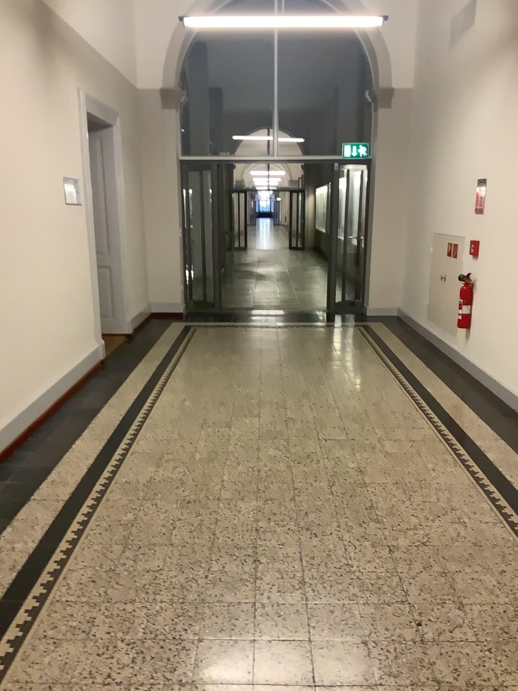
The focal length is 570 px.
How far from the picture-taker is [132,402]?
14.6ft

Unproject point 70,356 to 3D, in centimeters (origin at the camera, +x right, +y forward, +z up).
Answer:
(-154, 471, -15)

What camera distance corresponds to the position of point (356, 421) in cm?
409

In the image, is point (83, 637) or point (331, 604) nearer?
point (83, 637)

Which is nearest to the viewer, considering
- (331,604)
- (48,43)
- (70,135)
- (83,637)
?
(83,637)

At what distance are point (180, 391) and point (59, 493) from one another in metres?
1.76

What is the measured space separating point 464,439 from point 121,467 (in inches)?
85.8

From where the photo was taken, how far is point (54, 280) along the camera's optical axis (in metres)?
4.36

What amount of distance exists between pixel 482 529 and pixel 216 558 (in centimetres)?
128

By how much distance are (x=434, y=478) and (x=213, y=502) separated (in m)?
1.26

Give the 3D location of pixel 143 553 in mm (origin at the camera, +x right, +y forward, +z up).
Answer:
(-511, 2547, -958)

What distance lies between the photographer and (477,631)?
6.82 ft

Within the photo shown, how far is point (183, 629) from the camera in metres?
2.10

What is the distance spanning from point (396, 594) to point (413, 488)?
3.00 feet

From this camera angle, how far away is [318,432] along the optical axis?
391cm

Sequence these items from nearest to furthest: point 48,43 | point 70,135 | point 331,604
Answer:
point 331,604
point 48,43
point 70,135

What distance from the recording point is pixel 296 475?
330 cm

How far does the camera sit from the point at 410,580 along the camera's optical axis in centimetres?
237

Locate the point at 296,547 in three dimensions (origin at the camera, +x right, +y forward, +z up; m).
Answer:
(0.18, 2.59, -0.95)

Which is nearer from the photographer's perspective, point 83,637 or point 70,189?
point 83,637

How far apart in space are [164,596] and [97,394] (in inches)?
102

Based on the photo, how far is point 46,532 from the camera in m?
2.69
